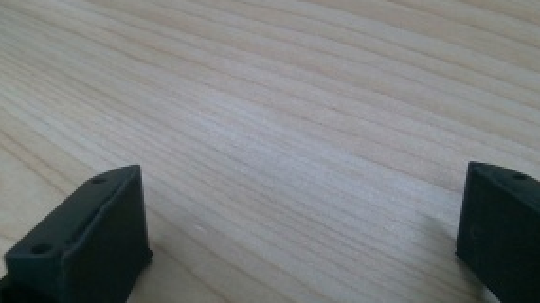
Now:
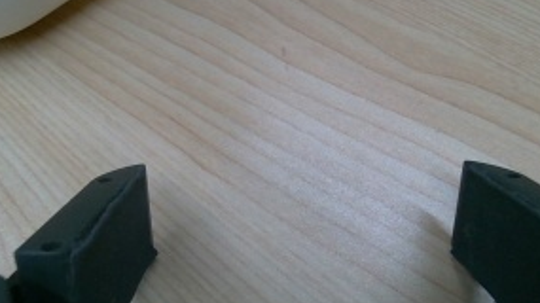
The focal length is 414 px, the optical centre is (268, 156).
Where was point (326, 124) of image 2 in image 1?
[238, 14]
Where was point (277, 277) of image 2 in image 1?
[211, 126]
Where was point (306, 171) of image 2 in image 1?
[225, 50]
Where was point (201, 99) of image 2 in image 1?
[129, 11]
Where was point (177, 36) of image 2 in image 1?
out of view
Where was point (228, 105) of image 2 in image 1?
[153, 12]
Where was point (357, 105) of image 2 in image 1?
out of view
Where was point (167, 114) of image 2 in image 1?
[101, 26]
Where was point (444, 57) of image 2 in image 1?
out of view
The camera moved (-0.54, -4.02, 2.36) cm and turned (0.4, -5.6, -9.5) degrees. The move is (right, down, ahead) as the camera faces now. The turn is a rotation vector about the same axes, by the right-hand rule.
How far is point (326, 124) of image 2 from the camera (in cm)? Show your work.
Same point in image 1: (238, 14)
Lens distortion: small
Corrected for the turn = (238, 14) rotated by (-0.4, 5.6, 9.5) degrees = (302, 17)
Shift in y = 17 - 124 = -107 px
Pixels from centre = 17 - 156 = -139 px
Depth = (focal length * move down - pixels from centre * move ahead) / shift = (414 * (-4.02) - (-139) * 2.36) / (-107) = (-1664.28 - (-328.04)) / (-107) = -1336.24 / (-107) = 12.5 cm
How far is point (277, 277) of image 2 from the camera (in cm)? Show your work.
Same point in image 1: (211, 126)
Lens distortion: small
Corrected for the turn = (211, 126) rotated by (-0.4, 5.6, 9.5) degrees = (257, 124)
Shift in y = 124 - 277 = -153 px
Pixels from centre = 124 - 156 = -32 px
Depth = (focal length * move down - pixels from centre * move ahead) / shift = (414 * (-4.02) - (-32) * 2.36) / (-153) = (-1664.28 - (-75.52)) / (-153) = -1588.76 / (-153) = 10.4 cm
